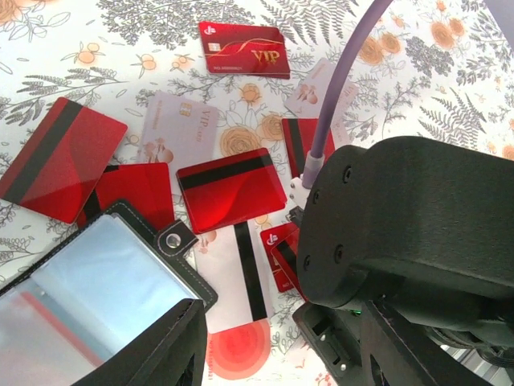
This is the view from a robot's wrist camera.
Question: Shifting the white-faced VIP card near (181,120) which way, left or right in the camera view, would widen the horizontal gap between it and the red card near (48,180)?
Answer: right

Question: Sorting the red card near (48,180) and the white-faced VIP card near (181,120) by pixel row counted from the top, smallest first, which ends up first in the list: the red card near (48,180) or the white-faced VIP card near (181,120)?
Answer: the white-faced VIP card

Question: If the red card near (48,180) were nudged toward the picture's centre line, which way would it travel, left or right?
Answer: right

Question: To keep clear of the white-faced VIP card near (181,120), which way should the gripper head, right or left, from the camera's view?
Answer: right

